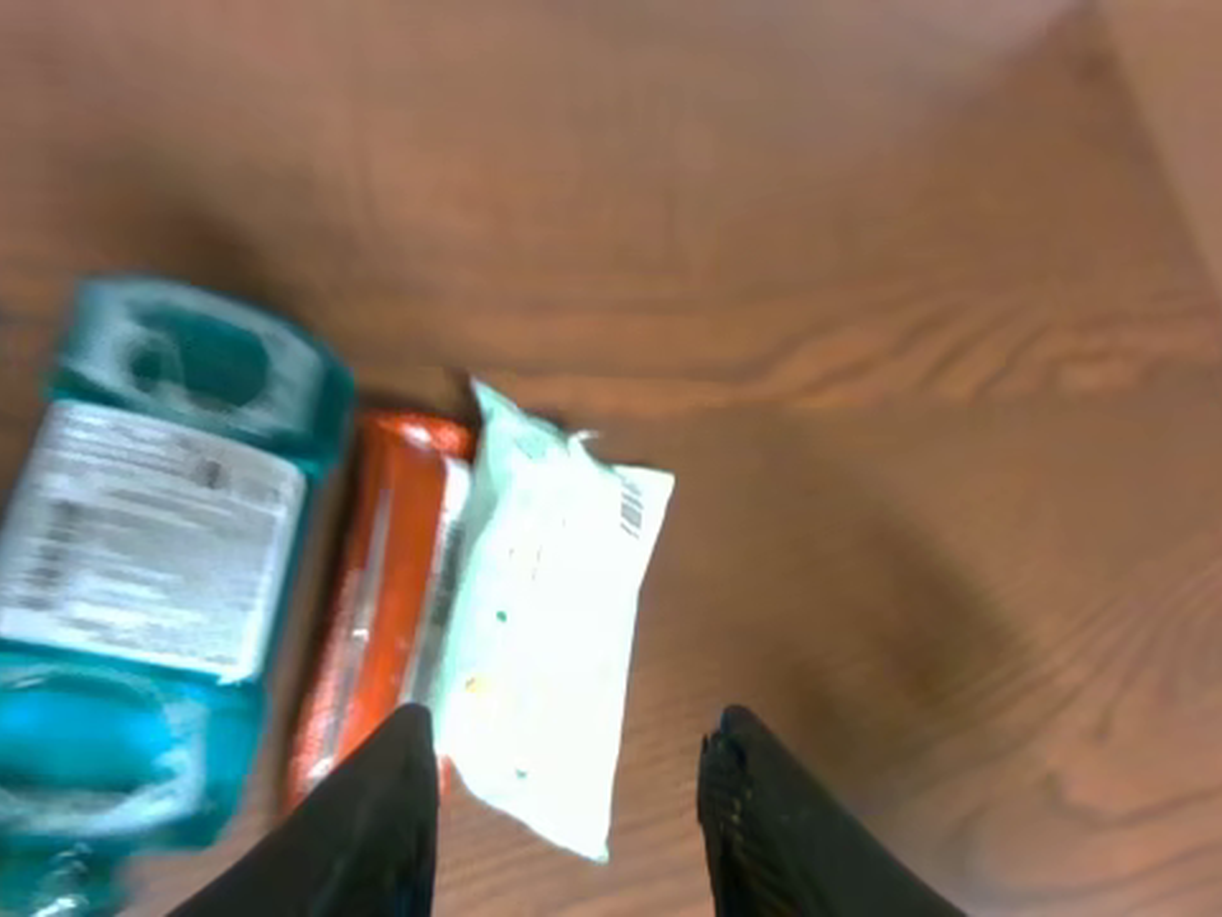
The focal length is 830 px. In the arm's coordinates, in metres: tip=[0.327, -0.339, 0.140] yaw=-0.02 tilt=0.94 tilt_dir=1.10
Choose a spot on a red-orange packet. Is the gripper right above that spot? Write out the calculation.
Red-orange packet: pixel (375, 612)
Spot straight below the gripper: (269, 759)
Gap right in the picture ≈ 0.017 m
Gap up in the picture ≈ 0.036 m
Picture right, in the arm's axes = (cos(yaw), sin(yaw)) = (cos(-0.02), sin(-0.02)) = (1.000, -0.020)
Picture up, in the arm's axes = (-sin(yaw), cos(yaw)) = (0.020, 1.000)
Move = gap right * picture right + gap up * picture up = 0.017 * (1.000, -0.020) + 0.036 * (0.020, 1.000) = (0.018, 0.036) m
Target = tip + move = (0.327, -0.339) + (0.018, 0.036) = (0.345, -0.303) m
Distance to move = sqrt(0.018^2 + 0.036^2) = 0.040 m
Lined up (within 0.02 m)? 0.040 >= 0.02, so no
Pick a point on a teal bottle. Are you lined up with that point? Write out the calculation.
Teal bottle: pixel (126, 599)
Spot straight below the gripper: (269, 759)
Gap right in the picture ≈ -0.042 m
Gap up in the picture ≈ 0.031 m
Picture right, in the arm's axes = (cos(yaw), sin(yaw)) = (cos(-0.02), sin(-0.02)) = (1.000, -0.020)
Picture up, in the arm's axes = (-sin(yaw), cos(yaw)) = (0.020, 1.000)
Move = gap right * picture right + gap up * picture up = -0.042 * (1.000, -0.020) + 0.031 * (0.020, 1.000) = (-0.041, 0.032) m
Target = tip + move = (0.327, -0.339) + (-0.041, 0.032) = (0.286, -0.307) m
Distance to move = sqrt((-0.041)^2 + 0.032^2) = 0.052 m
Lined up (within 0.02 m)? 0.052 >= 0.02, so no
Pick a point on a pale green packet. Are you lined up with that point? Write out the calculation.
Pale green packet: pixel (546, 625)
Spot straight below the gripper: (269, 759)
Gap right in the picture ≈ 0.064 m
Gap up in the picture ≈ 0.036 m
Picture right, in the arm's axes = (cos(yaw), sin(yaw)) = (cos(-0.02), sin(-0.02)) = (1.000, -0.020)
Picture up, in the arm's axes = (-sin(yaw), cos(yaw)) = (0.020, 1.000)
Move = gap right * picture right + gap up * picture up = 0.064 * (1.000, -0.020) + 0.036 * (0.020, 1.000) = (0.065, 0.035) m
Target = tip + move = (0.327, -0.339) + (0.065, 0.035) = (0.392, -0.304) m
Distance to move = sqrt(0.065^2 + 0.035^2) = 0.074 m
Lined up (within 0.02 m)? 0.074 >= 0.02, so no
